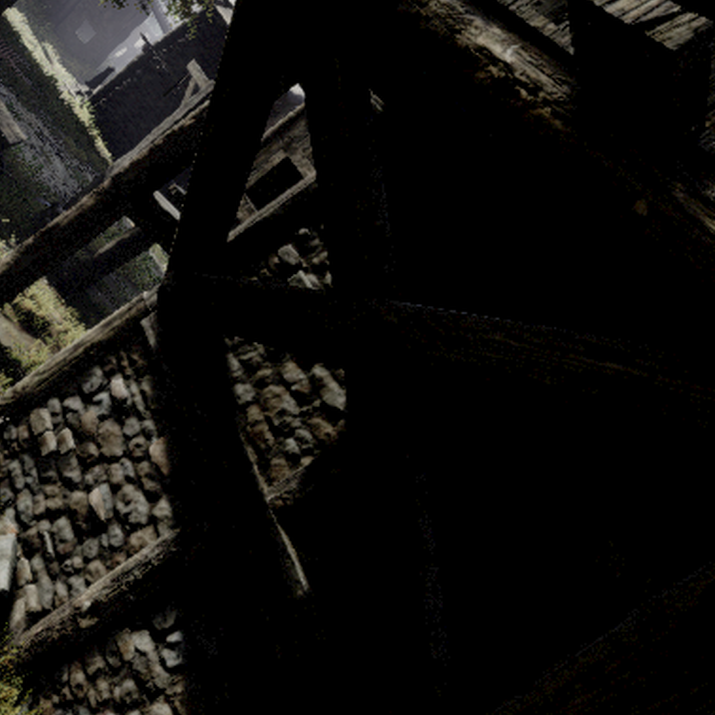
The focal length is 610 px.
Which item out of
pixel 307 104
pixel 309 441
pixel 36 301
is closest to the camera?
pixel 307 104

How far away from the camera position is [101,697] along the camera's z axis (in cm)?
428

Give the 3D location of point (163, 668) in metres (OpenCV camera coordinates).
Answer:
(-1.43, 2.30, 4.20)

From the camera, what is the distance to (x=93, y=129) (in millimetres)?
24203

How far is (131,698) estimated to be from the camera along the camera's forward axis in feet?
13.7

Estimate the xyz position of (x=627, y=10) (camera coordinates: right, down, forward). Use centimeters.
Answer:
(78, -99, 188)

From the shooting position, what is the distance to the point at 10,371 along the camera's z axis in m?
7.32

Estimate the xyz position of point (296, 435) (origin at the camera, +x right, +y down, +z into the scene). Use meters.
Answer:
(-0.50, 0.65, 4.75)

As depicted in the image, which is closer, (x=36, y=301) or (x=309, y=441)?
(x=309, y=441)

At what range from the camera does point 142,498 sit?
499cm

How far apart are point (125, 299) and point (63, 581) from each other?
33.8 feet

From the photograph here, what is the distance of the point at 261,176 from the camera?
406 inches

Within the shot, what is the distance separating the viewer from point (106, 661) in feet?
14.4

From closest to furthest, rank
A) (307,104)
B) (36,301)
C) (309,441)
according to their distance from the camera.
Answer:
(307,104), (309,441), (36,301)

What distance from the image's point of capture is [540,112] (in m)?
2.29

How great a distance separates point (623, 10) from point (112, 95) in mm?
26467

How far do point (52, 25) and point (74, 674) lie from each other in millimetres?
38037

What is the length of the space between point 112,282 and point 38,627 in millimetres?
10764

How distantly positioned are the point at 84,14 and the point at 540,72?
39420 millimetres

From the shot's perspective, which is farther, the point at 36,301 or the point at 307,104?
the point at 36,301

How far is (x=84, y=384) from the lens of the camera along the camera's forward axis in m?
5.85

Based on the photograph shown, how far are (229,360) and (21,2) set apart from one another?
34636 millimetres
